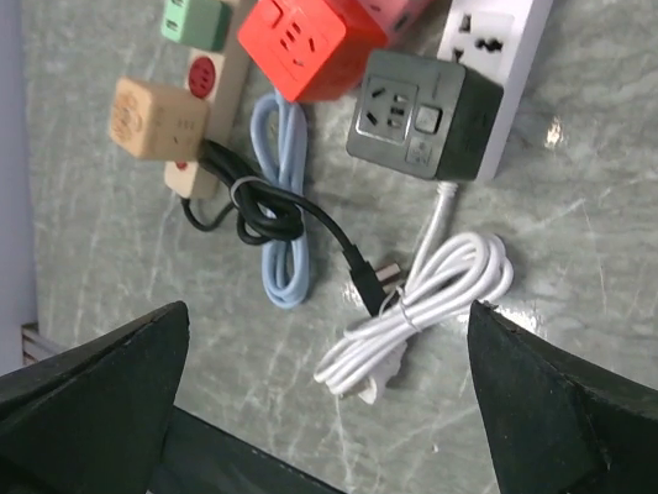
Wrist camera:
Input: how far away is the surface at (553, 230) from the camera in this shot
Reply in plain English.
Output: The camera is 295 mm from the surface at (553, 230).
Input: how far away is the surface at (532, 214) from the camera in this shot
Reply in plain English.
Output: The camera is 301 mm from the surface at (532, 214).
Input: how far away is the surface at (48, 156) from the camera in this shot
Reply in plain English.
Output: The camera is 695 mm from the surface at (48, 156).
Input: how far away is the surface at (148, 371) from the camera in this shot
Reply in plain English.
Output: The camera is 120 mm from the surface at (148, 371).
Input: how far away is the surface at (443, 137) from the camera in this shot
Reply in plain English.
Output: The camera is 239 mm from the surface at (443, 137).
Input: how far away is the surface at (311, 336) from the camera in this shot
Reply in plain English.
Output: The camera is 424 mm from the surface at (311, 336).
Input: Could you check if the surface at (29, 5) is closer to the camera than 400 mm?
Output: nope
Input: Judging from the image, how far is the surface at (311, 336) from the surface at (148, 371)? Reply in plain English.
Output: Looks like 309 mm.
